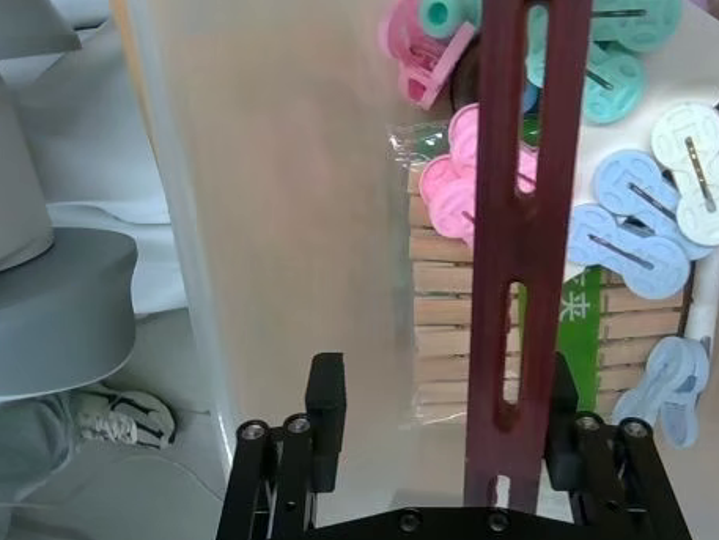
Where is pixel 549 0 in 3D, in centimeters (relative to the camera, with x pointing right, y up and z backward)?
(3.1, 4.3, -10.1)

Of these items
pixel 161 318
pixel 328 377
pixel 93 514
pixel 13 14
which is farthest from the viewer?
pixel 93 514

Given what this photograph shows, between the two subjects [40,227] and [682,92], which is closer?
[682,92]

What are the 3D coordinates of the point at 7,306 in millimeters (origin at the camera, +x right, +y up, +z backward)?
(-202, -21, -365)

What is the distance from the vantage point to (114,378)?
48.79 inches

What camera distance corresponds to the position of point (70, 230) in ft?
1.57

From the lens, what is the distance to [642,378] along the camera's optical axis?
0.27 m

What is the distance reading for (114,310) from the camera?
42.8 cm

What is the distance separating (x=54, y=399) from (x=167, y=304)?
0.51 m

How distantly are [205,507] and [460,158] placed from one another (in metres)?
1.27

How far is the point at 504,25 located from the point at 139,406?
1213mm

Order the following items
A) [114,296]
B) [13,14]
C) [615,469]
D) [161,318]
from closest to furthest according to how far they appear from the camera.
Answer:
[615,469] → [13,14] → [114,296] → [161,318]

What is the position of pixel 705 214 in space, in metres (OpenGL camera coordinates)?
(0.124, 0.020, -0.215)

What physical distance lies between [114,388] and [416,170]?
1.14 metres

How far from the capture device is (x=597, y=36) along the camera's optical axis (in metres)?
0.21

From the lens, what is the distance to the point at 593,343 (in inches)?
10.39

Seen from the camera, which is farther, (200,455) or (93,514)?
(93,514)

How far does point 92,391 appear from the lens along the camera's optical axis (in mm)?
1201

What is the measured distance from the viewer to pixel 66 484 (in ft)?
4.75

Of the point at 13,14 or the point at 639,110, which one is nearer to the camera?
the point at 639,110

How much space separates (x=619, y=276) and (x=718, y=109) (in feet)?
0.24

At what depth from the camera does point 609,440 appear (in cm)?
14.6

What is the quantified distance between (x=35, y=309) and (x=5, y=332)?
0.067 ft
